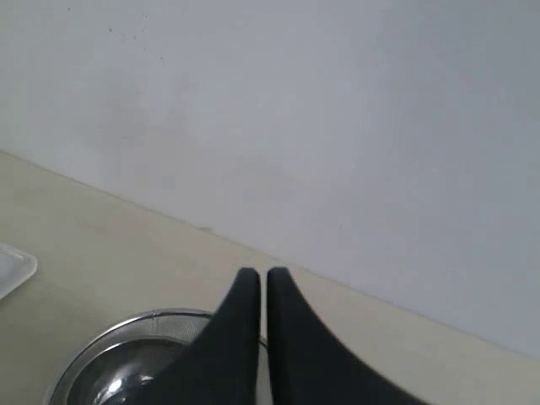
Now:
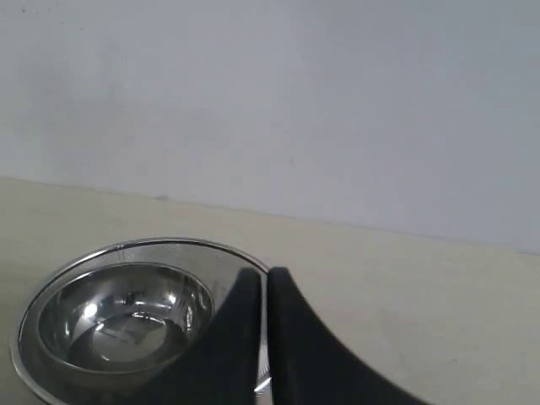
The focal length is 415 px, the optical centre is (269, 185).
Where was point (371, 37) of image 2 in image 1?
[451, 127]
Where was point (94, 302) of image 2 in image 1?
[120, 374]
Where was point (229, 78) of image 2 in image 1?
[295, 135]
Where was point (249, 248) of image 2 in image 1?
hidden
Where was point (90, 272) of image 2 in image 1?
[122, 342]
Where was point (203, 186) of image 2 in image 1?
[248, 228]
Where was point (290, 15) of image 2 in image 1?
[370, 88]
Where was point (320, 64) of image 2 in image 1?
[390, 141]
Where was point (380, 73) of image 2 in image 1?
[453, 164]
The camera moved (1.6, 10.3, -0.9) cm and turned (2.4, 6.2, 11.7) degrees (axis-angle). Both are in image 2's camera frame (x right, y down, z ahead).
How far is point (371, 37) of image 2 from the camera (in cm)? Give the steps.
Match in image 1: (451, 127)
Lens distortion: small
With the camera's turn undone = (451, 127) rotated by (-2.4, -6.2, -11.7) degrees = (386, 117)
Shift in y = 117 − 37 = 80 px
Pixels from centre = 117 − 185 = -68 px
Depth = (focal length × move down − pixels from centre × move ahead) / shift = (415 × 10.3 − (-68) × (-0.9)) / 80 = (4274.5 − 61.2) / 80 = 4213.3 / 80 = 52.7 cm
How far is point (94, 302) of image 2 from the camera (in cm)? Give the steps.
Match in image 1: (120, 374)
Lens distortion: small
With the camera's turn undone = (120, 374) rotated by (-2.4, -6.2, -11.7) degrees = (110, 437)
Shift in y = 437 − 302 = 135 px
Pixels from centre = 437 − 185 = 252 px
Depth = (focal length × move down − pixels from centre × move ahead) / shift = (415 × 10.3 − 252 × (-0.9)) / 135 = (4274.5 − (-226.8)) / 135 = 4501.3 / 135 = 33.3 cm
